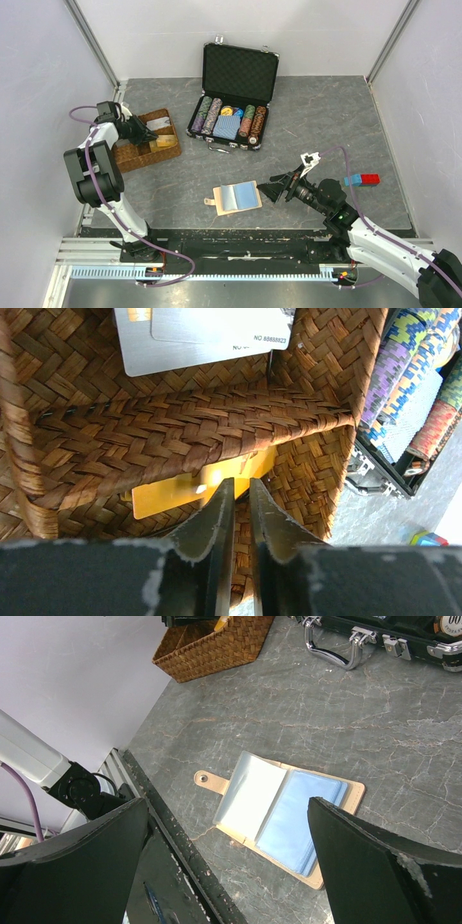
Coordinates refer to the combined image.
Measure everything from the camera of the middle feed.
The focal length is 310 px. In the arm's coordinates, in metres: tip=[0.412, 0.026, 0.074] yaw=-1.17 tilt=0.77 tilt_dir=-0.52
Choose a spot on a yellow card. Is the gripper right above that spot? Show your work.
Yellow card: at (175, 492)
Spot straight below the gripper: (179, 440)
Offset right in the image: about -0.019 m
Offset up in the image: about -0.016 m
Image right, in the arm's axes = (cos(yaw), sin(yaw)) = (cos(-1.17), sin(-1.17)) = (0.390, -0.921)
Image up, in the arm's axes = (-sin(yaw), cos(yaw)) = (0.921, 0.390)
Move = offset right * image right + offset up * image up = -0.019 * (0.390, -0.921) + (-0.016) * (0.921, 0.390) = (-0.022, 0.011) m
Target = tip + move = (0.412, 0.026) + (-0.022, 0.011) = (0.390, 0.037) m
Distance to move = sqrt((-0.022)^2 + 0.011^2) = 0.025 m
Lined up (within 0.02 m)? 0.025 >= 0.02, so no
